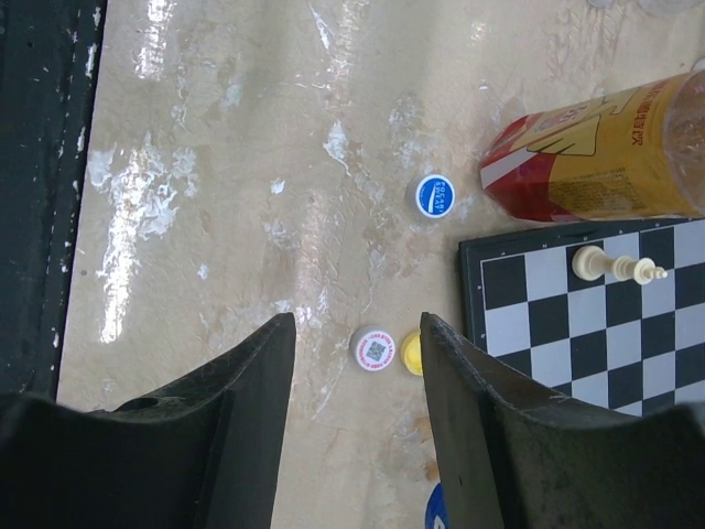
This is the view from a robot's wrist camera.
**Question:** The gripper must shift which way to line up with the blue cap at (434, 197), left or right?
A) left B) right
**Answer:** B

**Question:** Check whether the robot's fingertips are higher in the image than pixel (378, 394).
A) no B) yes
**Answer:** B

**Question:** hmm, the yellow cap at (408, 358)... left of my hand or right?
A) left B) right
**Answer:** B

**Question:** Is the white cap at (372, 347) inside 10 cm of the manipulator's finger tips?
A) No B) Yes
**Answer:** A

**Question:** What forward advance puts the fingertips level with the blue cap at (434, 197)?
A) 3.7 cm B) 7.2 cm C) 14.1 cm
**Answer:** C

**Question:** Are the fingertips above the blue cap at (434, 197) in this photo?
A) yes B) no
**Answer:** B

